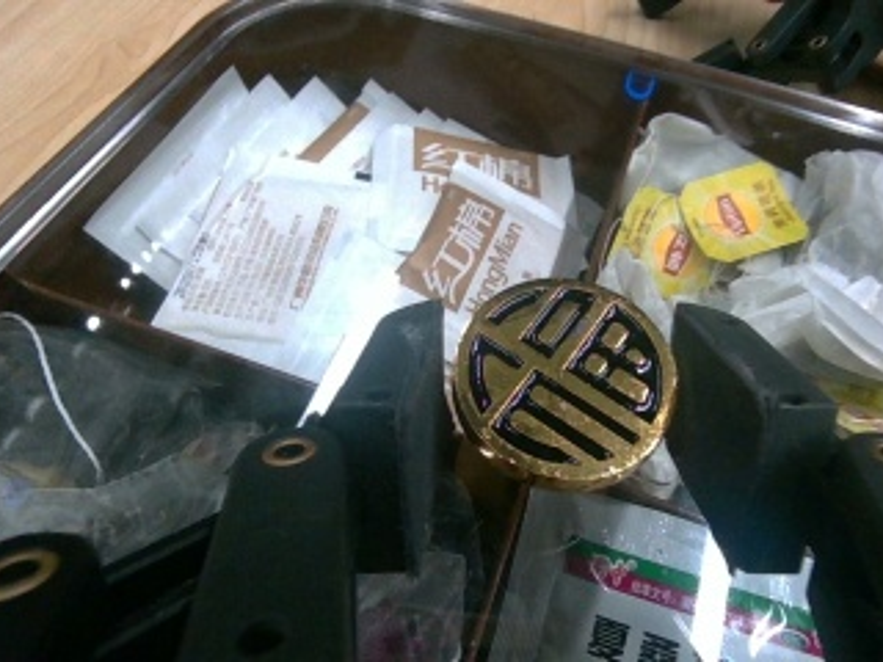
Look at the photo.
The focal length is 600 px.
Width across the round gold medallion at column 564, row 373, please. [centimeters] approx. 3.2 cm
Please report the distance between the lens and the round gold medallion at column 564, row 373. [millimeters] approx. 90 mm
